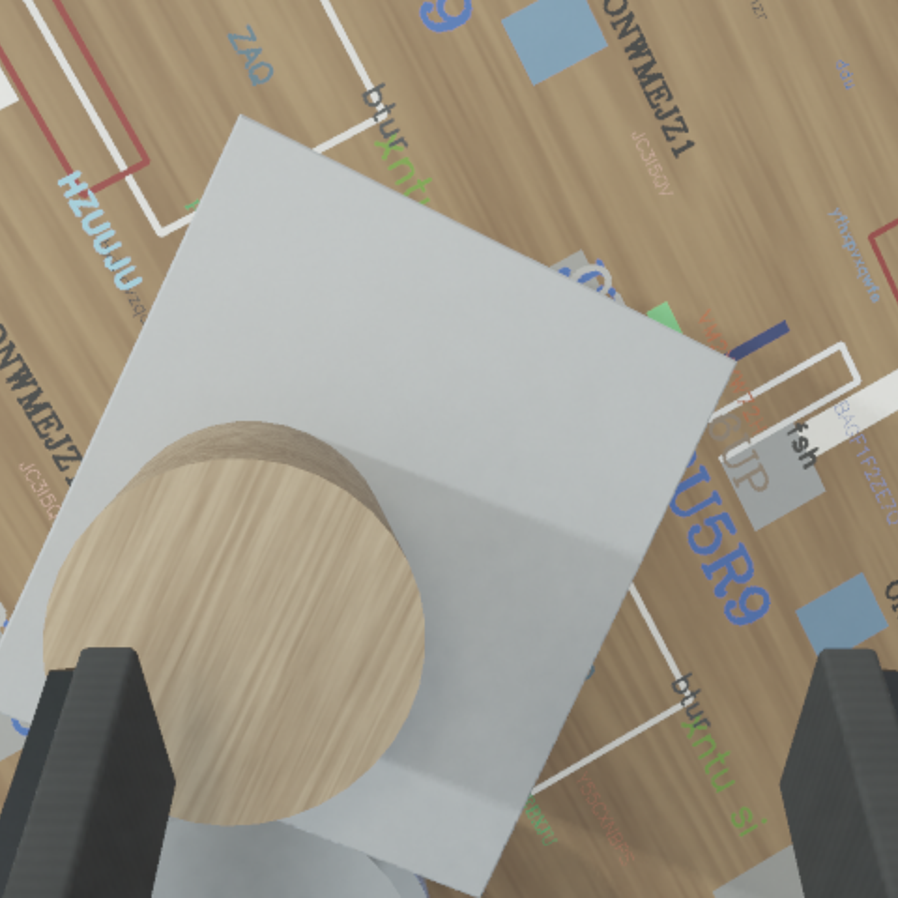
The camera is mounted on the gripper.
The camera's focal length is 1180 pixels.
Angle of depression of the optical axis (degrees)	80
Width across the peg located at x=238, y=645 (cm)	4.7
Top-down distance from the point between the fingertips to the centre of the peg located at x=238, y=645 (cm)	2.4
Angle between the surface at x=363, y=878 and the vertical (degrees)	90
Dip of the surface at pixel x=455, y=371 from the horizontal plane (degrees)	0
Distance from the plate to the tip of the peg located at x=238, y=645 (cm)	5.2
